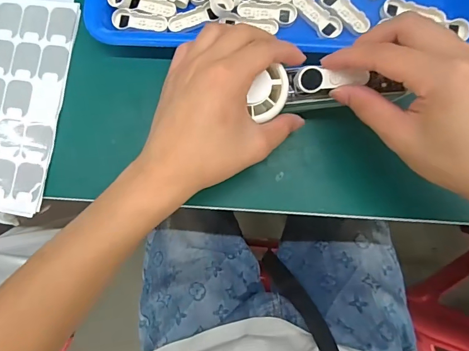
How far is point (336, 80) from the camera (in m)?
0.27
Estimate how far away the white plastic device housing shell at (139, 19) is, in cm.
34.2
